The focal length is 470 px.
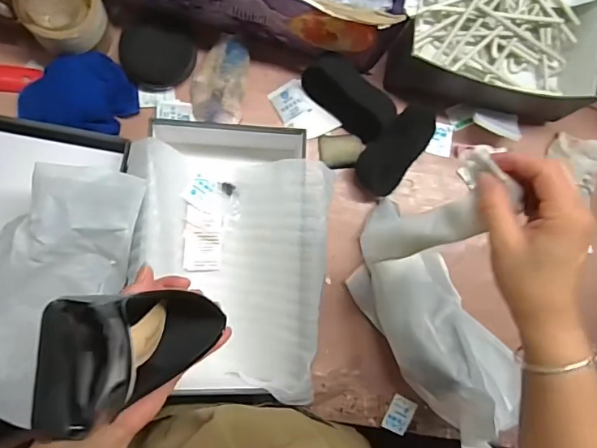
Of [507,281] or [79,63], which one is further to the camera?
[79,63]

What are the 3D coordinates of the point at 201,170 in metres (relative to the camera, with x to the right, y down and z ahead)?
(-0.123, -0.068, 0.590)

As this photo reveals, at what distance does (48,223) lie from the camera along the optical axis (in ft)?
1.460

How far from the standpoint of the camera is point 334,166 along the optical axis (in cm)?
61.7

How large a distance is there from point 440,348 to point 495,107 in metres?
0.357

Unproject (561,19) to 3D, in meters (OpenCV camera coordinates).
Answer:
(0.353, -0.273, 0.624)

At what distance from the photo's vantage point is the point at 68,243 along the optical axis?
1.525 feet

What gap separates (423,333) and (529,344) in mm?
185

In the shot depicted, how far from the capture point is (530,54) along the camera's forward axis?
2.107 feet

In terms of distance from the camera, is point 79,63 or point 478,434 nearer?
point 478,434

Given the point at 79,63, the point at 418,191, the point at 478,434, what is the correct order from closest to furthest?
the point at 478,434 → the point at 79,63 → the point at 418,191

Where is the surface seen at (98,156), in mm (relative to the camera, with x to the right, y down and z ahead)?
(-273, -92, 635)

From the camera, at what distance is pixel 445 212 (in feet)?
1.260

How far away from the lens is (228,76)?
0.593 meters

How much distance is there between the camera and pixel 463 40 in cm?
63.1

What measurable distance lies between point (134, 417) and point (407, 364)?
0.307 metres

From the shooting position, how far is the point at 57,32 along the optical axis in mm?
530

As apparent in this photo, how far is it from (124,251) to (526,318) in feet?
1.270

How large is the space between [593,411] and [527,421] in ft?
0.155

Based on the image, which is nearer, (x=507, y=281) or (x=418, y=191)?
(x=507, y=281)

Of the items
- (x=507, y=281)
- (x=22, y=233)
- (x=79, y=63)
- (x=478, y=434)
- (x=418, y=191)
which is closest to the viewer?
(x=507, y=281)

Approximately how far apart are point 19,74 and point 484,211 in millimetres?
564

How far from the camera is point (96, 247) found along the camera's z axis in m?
0.484
